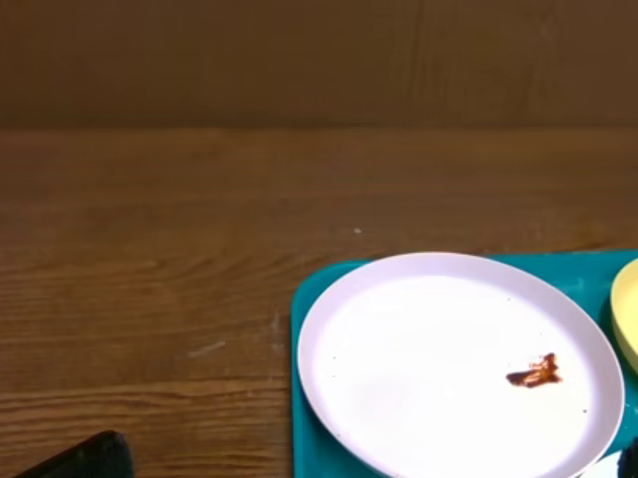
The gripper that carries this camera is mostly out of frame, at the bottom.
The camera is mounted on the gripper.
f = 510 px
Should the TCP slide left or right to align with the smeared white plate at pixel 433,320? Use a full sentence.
Relative to my fingers, the smeared white plate at pixel 433,320 is on my right.
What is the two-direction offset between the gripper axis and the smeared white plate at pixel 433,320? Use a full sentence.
Aligning the claw with the smeared white plate at pixel 433,320 in the end effector's frame takes 3.9 cm to the right and 10.1 cm down.
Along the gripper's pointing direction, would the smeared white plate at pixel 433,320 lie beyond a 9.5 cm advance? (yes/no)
Yes
